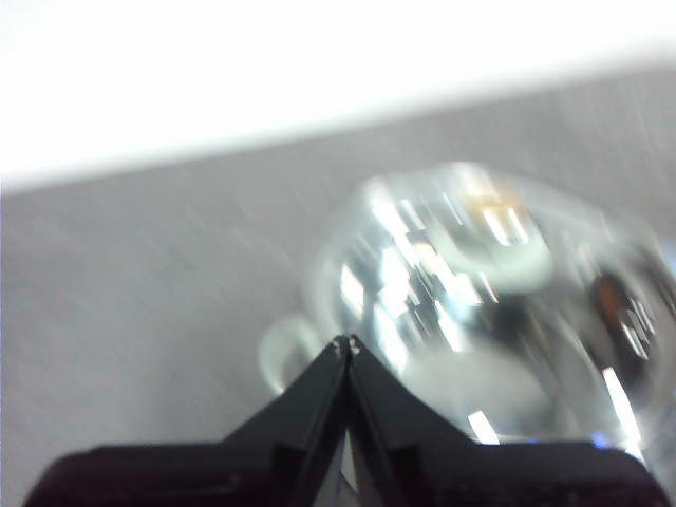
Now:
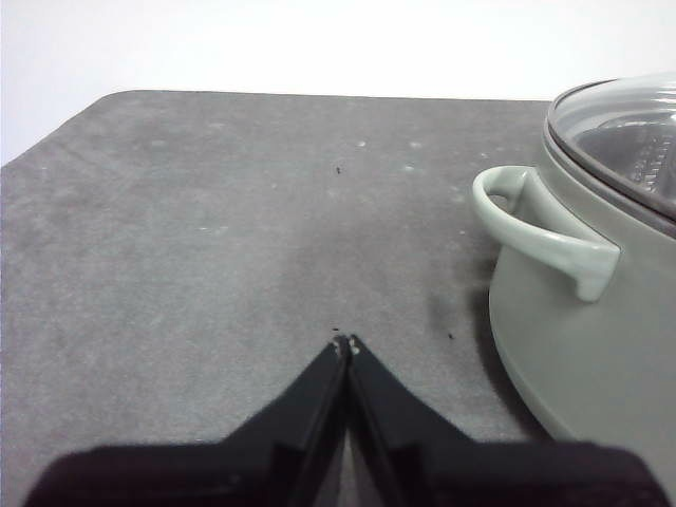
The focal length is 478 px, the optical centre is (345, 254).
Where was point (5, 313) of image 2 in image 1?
out of view
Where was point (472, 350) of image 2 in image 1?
hidden
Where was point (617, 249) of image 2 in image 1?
hidden
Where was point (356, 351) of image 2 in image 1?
on the gripper
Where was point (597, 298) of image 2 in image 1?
hidden
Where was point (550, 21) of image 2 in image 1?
[322, 36]
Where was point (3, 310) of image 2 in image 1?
out of view
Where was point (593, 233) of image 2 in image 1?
hidden
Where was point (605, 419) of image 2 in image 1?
hidden
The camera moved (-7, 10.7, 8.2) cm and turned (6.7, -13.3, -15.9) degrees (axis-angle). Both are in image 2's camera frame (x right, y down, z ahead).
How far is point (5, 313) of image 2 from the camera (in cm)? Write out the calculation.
Match in image 1: out of view, so can't triangulate
Estimated depth ≈ 31.0 cm
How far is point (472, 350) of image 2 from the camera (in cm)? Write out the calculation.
Match in image 1: hidden, so can't triangulate
Estimated depth ≈ 29.3 cm
